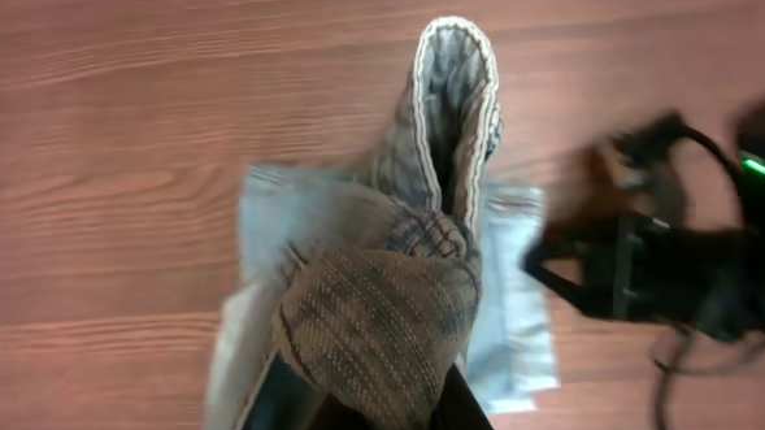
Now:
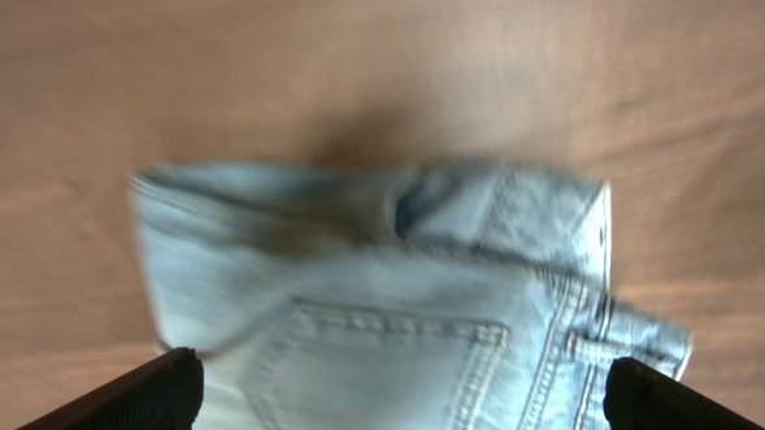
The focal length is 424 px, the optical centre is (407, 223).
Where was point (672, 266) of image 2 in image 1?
hidden
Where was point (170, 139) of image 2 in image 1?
[256, 139]
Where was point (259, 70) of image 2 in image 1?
[333, 92]
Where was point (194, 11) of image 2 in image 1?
[290, 46]
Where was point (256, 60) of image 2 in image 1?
[332, 84]
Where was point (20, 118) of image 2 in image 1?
[140, 115]
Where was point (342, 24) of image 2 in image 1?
[400, 63]
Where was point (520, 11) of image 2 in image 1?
[532, 64]
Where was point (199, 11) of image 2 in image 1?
[294, 46]
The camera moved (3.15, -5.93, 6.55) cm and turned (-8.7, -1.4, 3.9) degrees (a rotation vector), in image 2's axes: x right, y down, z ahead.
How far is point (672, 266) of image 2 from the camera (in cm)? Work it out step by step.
Match in image 1: hidden, so can't triangulate
Estimated depth: about 28.0 cm
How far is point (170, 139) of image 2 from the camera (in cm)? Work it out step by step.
Match in image 1: (256, 139)
Lens distortion: small
Without the rotation = (256, 139) rotated by (8.7, 1.4, -3.9) degrees = (254, 81)
Parallax in x = 254 - 170 = 84 px
Pixels from centre = 254 - 407 = -153 px
Depth = (focal length * move right - pixels from centre * move ahead) / parallax = (424 * 3.15 - (-153) * 6.55) / 84 = (1335.6 - (-1002.15)) / 84 = 2337.75 / 84 = 27.8 cm
